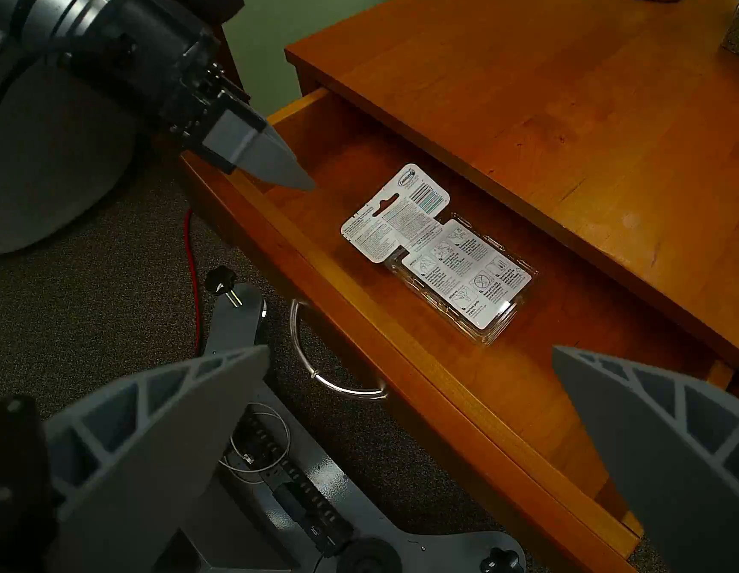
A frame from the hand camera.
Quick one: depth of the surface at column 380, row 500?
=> 29.7in
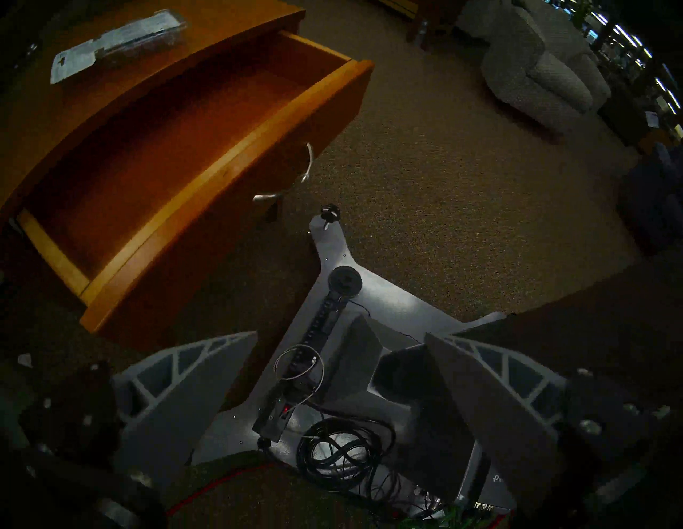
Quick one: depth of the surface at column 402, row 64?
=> 62.4in
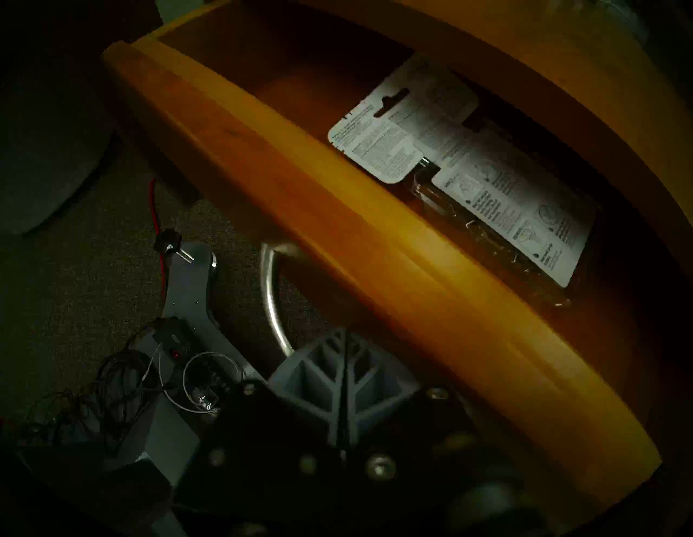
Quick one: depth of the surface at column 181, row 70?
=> 4.0in
